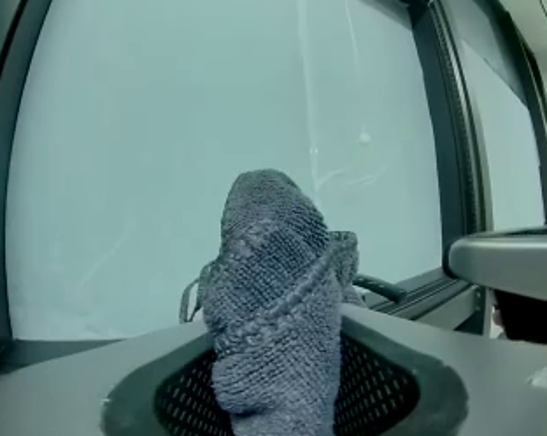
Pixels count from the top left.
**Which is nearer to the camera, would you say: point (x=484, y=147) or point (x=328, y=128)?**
point (x=328, y=128)

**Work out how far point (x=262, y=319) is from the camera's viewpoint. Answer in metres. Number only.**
0.071

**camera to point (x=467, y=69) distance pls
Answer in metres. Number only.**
0.536

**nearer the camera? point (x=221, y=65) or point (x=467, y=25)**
point (x=221, y=65)

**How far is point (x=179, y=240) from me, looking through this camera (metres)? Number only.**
0.306

